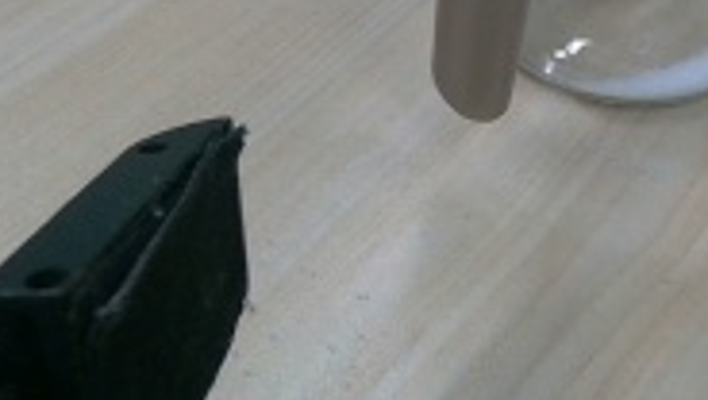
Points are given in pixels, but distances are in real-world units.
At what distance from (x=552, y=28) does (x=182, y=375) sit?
147 millimetres

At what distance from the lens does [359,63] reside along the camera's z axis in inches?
8.09

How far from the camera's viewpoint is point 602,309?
0.540ft

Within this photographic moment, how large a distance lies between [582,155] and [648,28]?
0.135 ft

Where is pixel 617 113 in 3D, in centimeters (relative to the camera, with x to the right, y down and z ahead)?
(6.3, -2.0, 19.2)

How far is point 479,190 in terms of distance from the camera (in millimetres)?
182

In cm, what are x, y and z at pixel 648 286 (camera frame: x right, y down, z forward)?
(6.0, 1.8, 16.7)

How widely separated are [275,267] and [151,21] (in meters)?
0.080

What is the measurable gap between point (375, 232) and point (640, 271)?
5.6cm

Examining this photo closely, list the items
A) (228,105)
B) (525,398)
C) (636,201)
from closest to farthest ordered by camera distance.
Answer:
(525,398), (636,201), (228,105)

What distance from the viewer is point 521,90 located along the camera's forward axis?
0.197 m

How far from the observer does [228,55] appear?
20.9 cm

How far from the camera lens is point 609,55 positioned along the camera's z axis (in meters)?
0.194

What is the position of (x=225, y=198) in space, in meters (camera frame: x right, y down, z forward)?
(-0.014, 0.000, 0.095)

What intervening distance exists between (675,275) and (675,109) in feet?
0.150

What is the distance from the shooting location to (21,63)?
0.211 m

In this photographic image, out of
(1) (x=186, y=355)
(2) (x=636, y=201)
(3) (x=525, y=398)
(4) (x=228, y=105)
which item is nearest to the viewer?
(1) (x=186, y=355)

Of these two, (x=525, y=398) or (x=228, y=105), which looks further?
(x=228, y=105)

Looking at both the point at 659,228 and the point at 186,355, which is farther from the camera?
the point at 659,228

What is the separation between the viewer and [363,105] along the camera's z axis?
0.198 m

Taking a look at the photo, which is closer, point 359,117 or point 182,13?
point 359,117

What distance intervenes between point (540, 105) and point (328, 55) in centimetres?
5.4

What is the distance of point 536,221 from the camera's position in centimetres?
17.7
